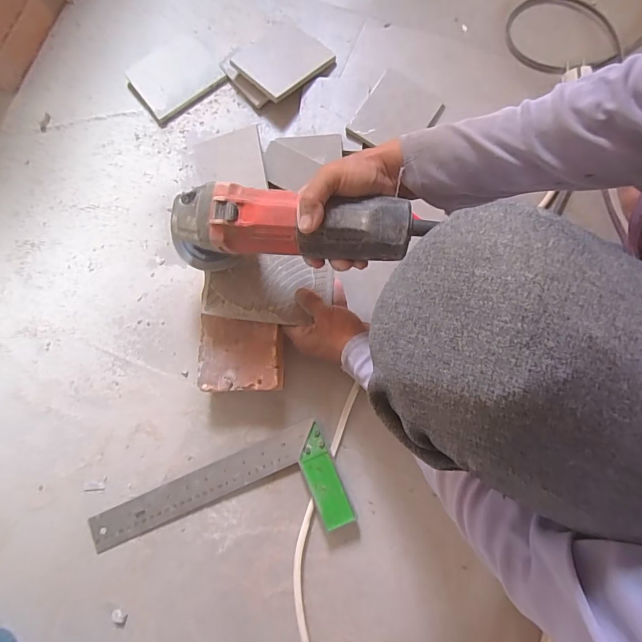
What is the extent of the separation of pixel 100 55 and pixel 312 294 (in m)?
0.490

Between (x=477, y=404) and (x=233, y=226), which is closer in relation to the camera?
(x=477, y=404)

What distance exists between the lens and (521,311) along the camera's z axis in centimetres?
14.6

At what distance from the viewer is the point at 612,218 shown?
1.778 ft

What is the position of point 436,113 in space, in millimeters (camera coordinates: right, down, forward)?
(164, -294, 580)

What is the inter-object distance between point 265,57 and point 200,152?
0.542 feet

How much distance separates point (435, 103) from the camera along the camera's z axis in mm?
583

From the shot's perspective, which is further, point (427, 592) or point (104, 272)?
point (104, 272)

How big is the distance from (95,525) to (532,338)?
560mm

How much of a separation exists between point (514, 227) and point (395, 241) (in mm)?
214

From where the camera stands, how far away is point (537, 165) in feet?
1.093

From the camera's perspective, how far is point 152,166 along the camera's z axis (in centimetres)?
58.1

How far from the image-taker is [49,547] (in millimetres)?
506

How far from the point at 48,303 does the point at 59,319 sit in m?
0.027

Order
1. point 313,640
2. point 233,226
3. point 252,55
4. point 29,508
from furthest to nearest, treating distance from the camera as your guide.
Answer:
1. point 252,55
2. point 29,508
3. point 313,640
4. point 233,226

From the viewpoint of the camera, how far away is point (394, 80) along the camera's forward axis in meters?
0.577

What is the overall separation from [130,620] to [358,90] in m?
0.736

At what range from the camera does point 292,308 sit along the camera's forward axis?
1.617ft

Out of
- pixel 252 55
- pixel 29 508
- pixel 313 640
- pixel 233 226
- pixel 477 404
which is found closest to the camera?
pixel 477 404

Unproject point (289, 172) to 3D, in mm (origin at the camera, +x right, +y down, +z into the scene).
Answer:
(-43, -200, 556)

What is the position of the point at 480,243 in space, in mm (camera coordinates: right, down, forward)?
(61, -30, 159)

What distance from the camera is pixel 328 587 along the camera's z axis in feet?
1.582

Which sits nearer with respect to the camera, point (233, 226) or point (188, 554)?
point (233, 226)
